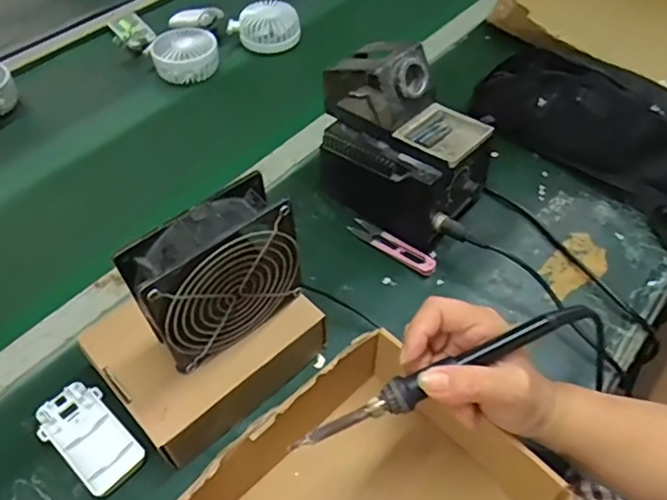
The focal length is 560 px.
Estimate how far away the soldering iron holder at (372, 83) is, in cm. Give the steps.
Edge pixels: (324, 90), (434, 90)
True size: about 11.0 cm
Apparent size = 434 - 324 = 110 px
Depth = focal length * true size / apparent size = 560 * 11.0 / 110 = 56.0 cm
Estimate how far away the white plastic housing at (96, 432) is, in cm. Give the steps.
Edge pixels: (55, 397), (125, 480)
True size: about 8.8 cm
Apparent size = sqrt((125 - 55)^2 + (480 - 397)^2) = 109 px
Depth = focal length * true size / apparent size = 560 * 8.8 / 109 = 45.2 cm
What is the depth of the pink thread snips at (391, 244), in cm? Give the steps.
Edge pixels: (350, 225), (433, 272)
True size: about 10.0 cm
Apparent size = sqrt((433 - 350)^2 + (272 - 225)^2) = 95 px
Depth = focal length * true size / apparent size = 560 * 10.0 / 95 = 58.9 cm
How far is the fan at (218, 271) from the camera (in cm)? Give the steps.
Edge pixels: (139, 307), (293, 214)
True size: about 13.6 cm
Apparent size = sqrt((293 - 139)^2 + (307 - 214)^2) = 180 px
Depth = focal length * true size / apparent size = 560 * 13.6 / 180 = 42.3 cm
